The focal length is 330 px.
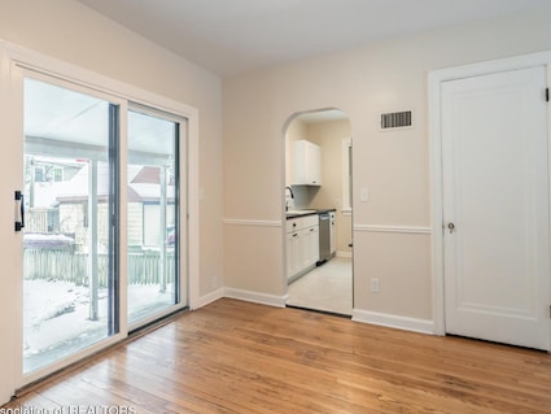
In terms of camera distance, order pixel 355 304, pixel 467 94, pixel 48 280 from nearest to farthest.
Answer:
1. pixel 48 280
2. pixel 467 94
3. pixel 355 304

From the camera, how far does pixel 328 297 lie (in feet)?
13.0

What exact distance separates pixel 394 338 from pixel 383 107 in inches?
82.7

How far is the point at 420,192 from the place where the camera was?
9.78 ft

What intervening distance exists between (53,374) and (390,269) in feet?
9.27

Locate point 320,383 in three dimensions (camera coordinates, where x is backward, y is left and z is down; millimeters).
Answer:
(-2174, -295, 1154)

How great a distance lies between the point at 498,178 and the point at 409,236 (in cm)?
85

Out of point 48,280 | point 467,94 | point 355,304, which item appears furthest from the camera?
point 355,304

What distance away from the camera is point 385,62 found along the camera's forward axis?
10.1ft

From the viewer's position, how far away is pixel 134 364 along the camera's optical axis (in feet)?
7.91

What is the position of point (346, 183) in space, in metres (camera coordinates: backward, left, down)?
(-6.42, -1.39, -0.46)

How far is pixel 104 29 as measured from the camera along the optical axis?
8.31 feet

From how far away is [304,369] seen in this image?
2.35 metres

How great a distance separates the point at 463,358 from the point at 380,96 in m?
2.31

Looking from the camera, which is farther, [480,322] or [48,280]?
[480,322]

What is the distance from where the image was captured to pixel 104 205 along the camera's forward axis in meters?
2.67

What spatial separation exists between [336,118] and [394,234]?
12.6 feet

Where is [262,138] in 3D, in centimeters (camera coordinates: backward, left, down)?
(-375, 15, -80)

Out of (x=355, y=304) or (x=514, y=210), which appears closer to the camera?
(x=514, y=210)

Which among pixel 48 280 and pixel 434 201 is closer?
pixel 48 280

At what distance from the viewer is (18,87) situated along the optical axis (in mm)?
1972

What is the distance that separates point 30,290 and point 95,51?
1813 millimetres

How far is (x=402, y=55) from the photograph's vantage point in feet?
9.82
